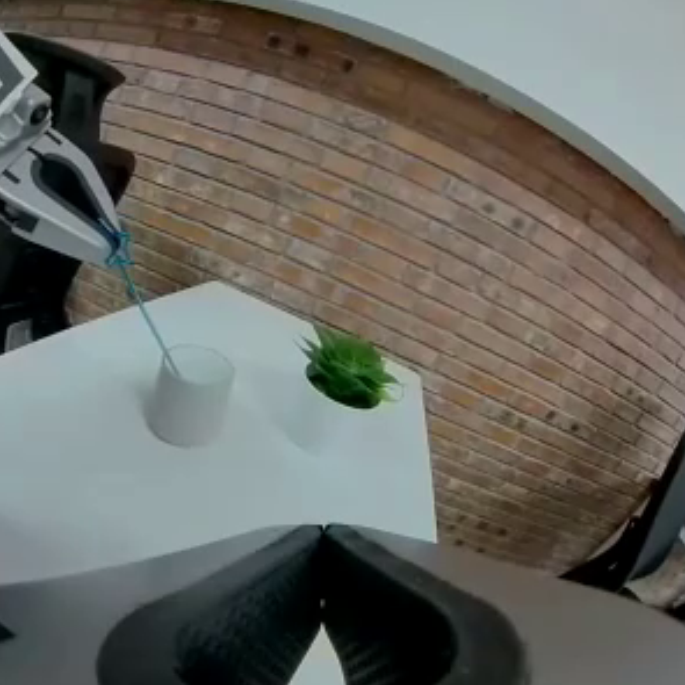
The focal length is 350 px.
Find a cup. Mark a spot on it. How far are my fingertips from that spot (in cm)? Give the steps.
Where the fingertips would meet: pixel (300, 525), depth: about 10.7 cm
Cup: pixel (189, 402), depth: about 36.2 cm
Ahead = object depth - fingertip depth = 36.2 - 10.7 = 25.5 cm
Right of the fingertips: about -13.6 cm
Down from the fingertips: about -0.7 cm
Total distance = sqrt(ahead^2 + right^2 + down^2) = sqrt(25.5^2 + (-13.6)^2 + (-0.7)^2) = 28.9 cm
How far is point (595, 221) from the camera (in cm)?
74.4
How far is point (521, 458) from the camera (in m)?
1.031
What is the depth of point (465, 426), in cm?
101.3
